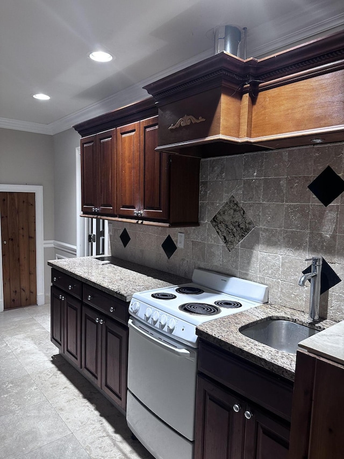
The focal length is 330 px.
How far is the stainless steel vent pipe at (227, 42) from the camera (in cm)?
195.5
